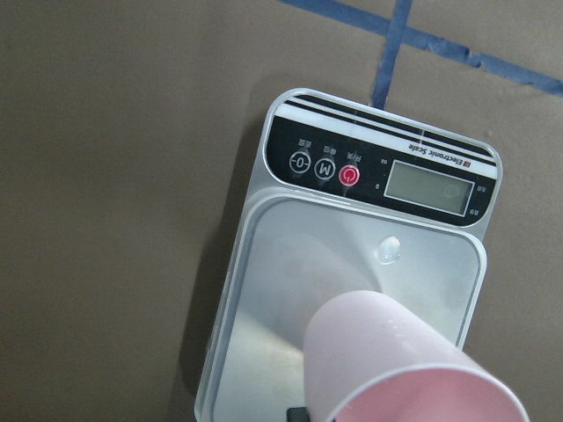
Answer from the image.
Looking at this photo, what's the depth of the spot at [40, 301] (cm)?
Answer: Its depth is about 22.6cm.
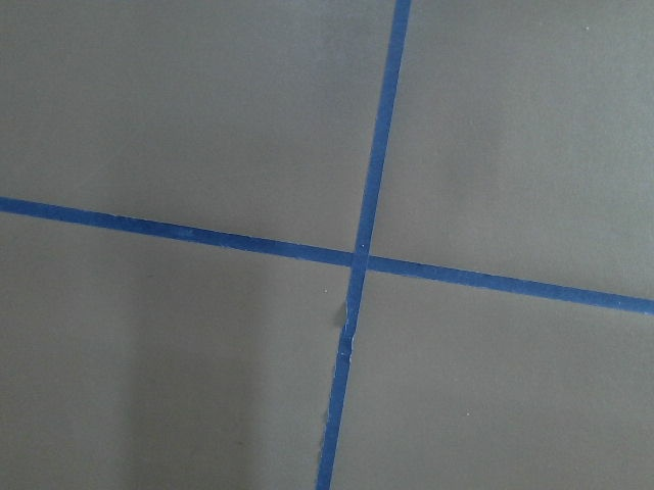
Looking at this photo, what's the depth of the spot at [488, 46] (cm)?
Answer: Its depth is about 32.3cm.
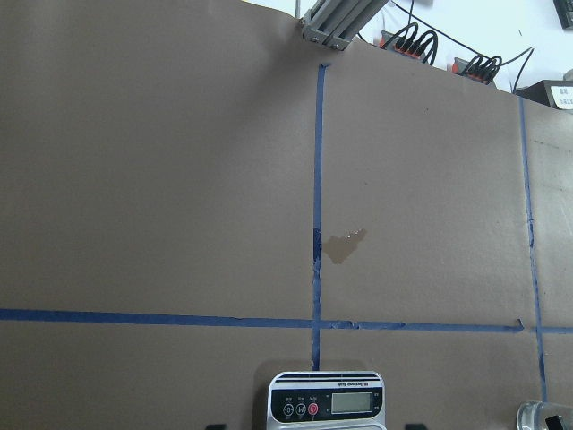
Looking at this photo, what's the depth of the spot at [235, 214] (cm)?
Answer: Its depth is about 47.7cm.
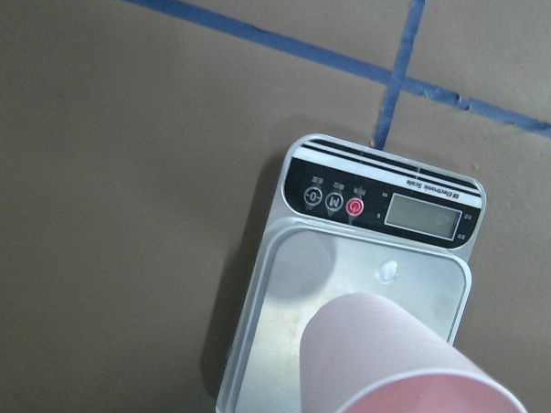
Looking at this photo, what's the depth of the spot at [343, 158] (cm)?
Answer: Its depth is about 26.7cm.
